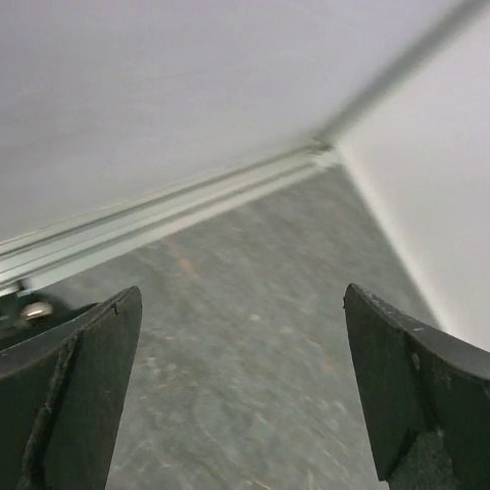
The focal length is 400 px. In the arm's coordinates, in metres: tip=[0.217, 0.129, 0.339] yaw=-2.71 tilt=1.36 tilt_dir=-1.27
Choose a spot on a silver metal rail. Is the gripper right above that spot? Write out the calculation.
Silver metal rail: at (172, 209)
Spot straight below the gripper: (92, 386)
Gap right in the image ≈ 0.068 m
Gap up in the image ≈ 0.229 m
Image right, in the arm's axes = (cos(yaw), sin(yaw)) = (cos(-2.71), sin(-2.71)) = (-0.908, -0.418)
Image up, in the arm's axes = (-sin(yaw), cos(yaw)) = (0.418, -0.908)
Move = gap right · image right + gap up · image up = 0.068 · (-0.908, -0.418) + 0.229 · (0.418, -0.908) = (0.034, -0.236) m
Target = tip + move = (0.217, 0.129) + (0.034, -0.236) = (0.251, -0.107) m
Distance to move = √(0.034² + (-0.236)²) = 0.238 m
Lined up (within 0.02 m)? 0.238 ≥ 0.02, so no
